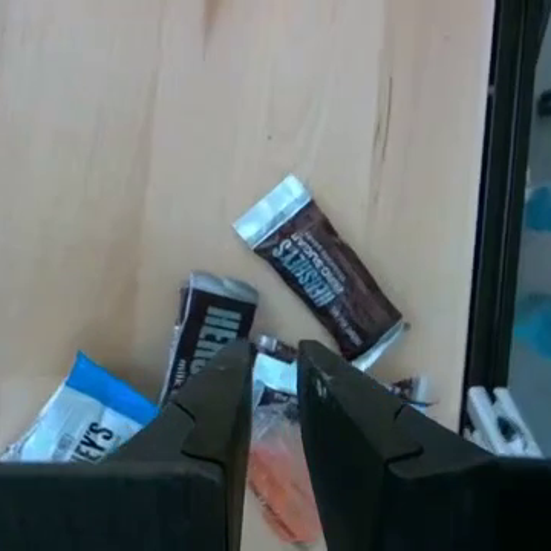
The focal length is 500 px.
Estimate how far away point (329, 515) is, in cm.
8.4
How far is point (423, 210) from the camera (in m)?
0.21
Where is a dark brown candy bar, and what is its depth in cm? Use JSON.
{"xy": [285, 228], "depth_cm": 18.9}
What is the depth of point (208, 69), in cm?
18.8
